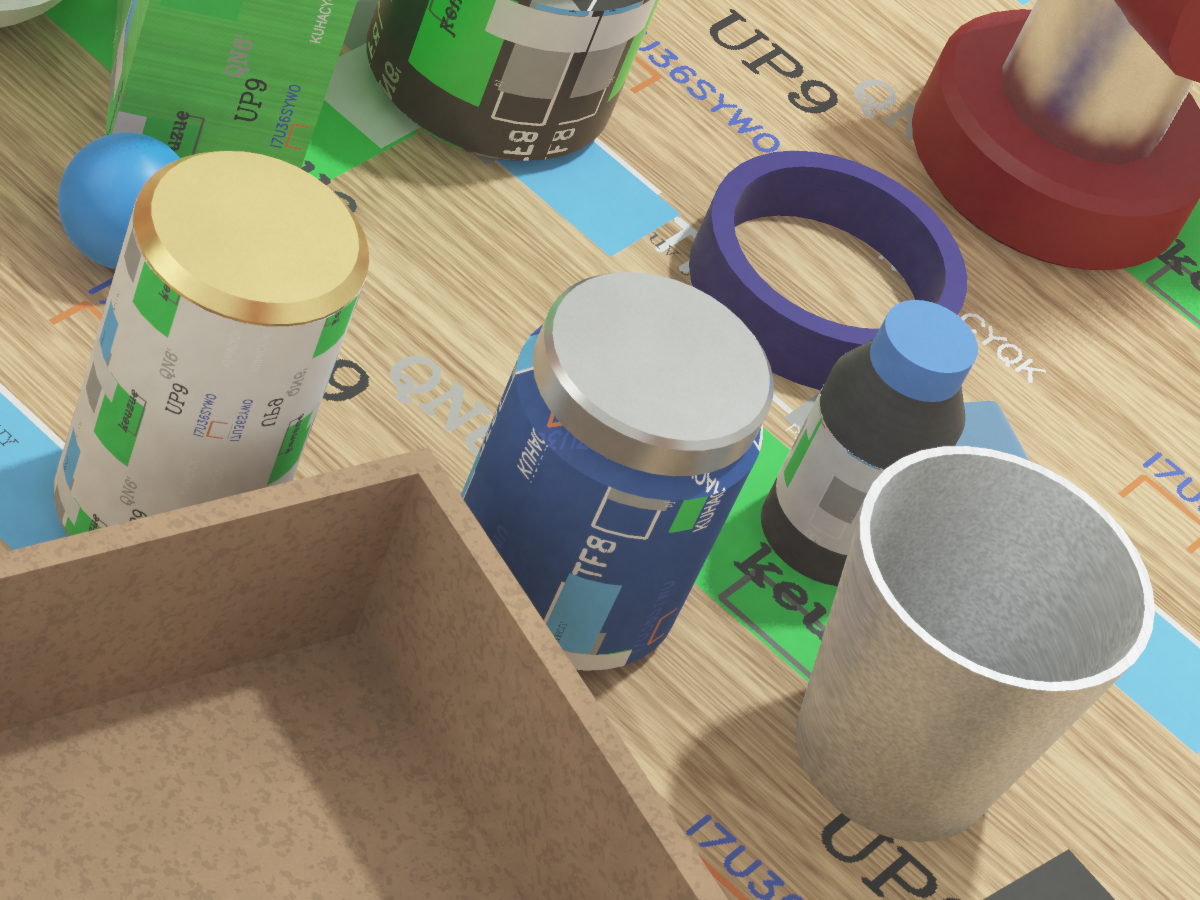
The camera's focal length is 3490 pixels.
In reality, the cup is 8 cm wide.
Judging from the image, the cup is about 12 cm long.
